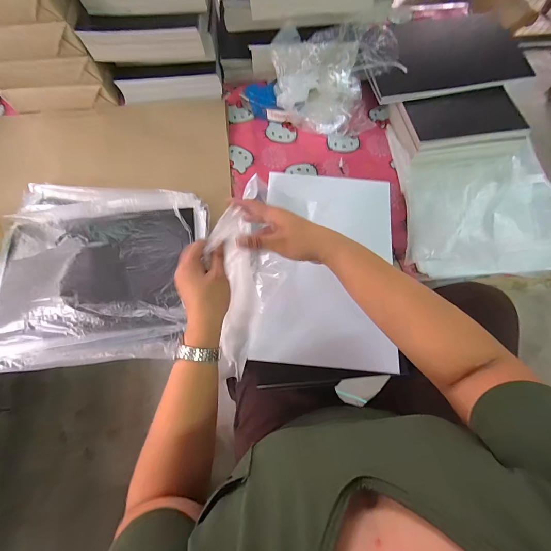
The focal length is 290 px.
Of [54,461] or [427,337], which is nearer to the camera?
[427,337]

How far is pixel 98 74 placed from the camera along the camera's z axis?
68.0 centimetres

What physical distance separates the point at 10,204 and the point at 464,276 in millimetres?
1127

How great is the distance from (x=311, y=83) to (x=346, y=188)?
10.97 inches

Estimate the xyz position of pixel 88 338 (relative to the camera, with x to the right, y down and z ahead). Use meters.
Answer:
(-0.326, 0.109, 0.503)

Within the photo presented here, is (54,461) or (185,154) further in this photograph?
(54,461)

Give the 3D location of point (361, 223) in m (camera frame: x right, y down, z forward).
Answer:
(0.169, -0.102, 0.568)

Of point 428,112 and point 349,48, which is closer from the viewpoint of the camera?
point 349,48

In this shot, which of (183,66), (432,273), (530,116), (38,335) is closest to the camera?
(38,335)

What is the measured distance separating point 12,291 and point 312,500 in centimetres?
64.9

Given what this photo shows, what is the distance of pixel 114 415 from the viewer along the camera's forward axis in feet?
3.638

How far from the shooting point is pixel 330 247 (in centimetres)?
37.5

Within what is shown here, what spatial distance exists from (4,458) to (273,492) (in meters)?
1.336

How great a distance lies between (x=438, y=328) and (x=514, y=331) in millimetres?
250

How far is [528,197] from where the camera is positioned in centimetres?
62.9

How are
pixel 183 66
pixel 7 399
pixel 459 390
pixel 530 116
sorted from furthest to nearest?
pixel 530 116
pixel 7 399
pixel 183 66
pixel 459 390

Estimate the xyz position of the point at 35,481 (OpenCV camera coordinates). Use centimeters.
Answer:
(-90.4, 77.6, 108.9)

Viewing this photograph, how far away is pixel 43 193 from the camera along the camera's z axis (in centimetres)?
63.2

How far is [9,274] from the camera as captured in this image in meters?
0.571

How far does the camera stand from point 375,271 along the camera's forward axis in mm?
362

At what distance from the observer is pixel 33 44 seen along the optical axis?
0.663 meters

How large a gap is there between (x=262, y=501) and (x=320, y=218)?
46.9cm

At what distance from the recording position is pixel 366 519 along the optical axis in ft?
0.723
